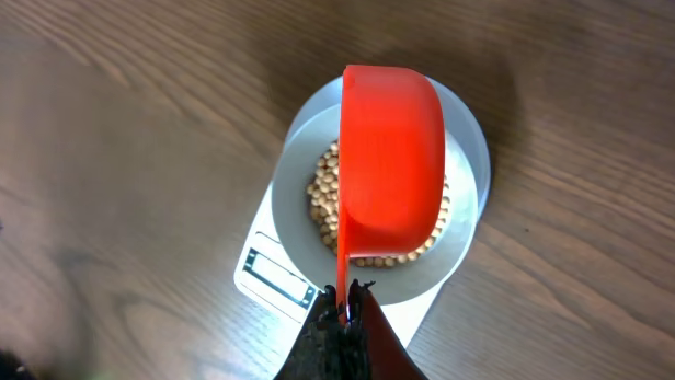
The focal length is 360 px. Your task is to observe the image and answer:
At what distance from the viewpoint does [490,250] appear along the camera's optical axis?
0.261m

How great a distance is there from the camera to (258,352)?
1.066 feet

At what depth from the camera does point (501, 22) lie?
252 millimetres

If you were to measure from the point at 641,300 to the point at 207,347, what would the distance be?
35.3 cm

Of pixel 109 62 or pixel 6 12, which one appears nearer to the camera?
pixel 109 62

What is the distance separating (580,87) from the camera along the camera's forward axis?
239 mm

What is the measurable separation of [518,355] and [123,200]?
1.270ft

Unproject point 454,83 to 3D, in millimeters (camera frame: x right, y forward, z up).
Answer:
(86, 263, 79)

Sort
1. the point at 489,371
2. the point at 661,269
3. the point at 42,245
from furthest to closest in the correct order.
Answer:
1. the point at 42,245
2. the point at 489,371
3. the point at 661,269

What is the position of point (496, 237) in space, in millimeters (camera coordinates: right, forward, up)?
(116, 259, -34)

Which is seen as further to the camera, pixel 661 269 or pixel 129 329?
pixel 129 329

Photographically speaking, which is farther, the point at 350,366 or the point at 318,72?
the point at 318,72

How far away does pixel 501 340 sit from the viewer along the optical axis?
26.1 cm

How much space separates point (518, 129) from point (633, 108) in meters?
0.068

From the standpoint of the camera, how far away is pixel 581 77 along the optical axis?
23.9 cm

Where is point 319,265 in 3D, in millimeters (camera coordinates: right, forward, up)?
(-12, 230, -49)

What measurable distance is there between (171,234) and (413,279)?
251 mm

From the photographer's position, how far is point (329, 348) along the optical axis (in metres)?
0.069

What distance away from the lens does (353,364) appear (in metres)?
0.064

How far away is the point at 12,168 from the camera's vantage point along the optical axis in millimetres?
417

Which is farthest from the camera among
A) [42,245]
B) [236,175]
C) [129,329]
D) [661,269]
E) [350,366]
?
[42,245]

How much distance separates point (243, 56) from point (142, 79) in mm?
117

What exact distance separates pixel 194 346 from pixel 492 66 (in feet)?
1.189
